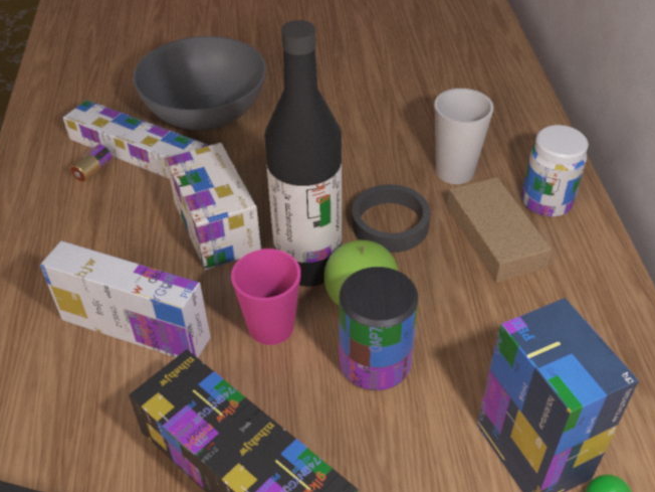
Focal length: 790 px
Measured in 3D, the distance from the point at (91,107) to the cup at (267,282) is 16.0 inches.
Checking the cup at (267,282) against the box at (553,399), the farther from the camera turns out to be the cup.
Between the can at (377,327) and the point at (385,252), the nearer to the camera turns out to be the can at (377,327).
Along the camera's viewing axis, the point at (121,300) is 30.6 inches out.
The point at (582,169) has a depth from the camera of 35.7 inches.
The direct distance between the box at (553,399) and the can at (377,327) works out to 6.8 inches.
